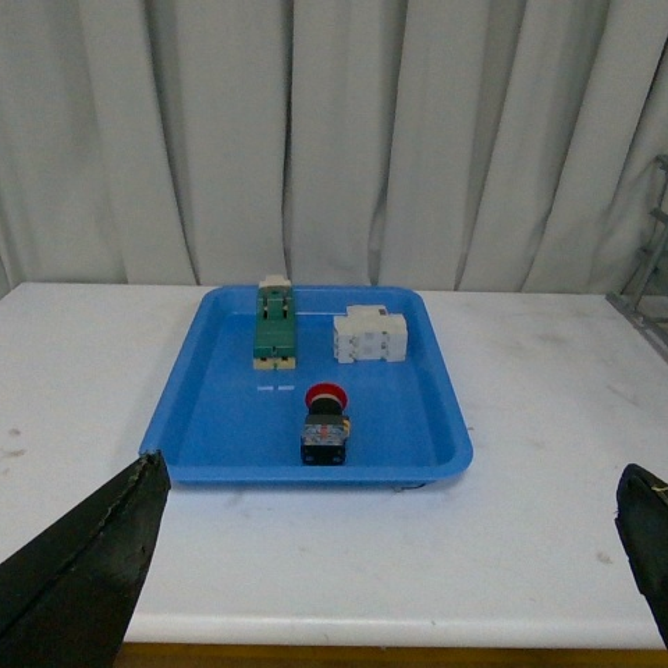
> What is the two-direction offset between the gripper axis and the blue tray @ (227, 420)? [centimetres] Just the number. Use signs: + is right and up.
-10.6, -24.9
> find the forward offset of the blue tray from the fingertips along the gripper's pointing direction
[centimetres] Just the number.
32.9
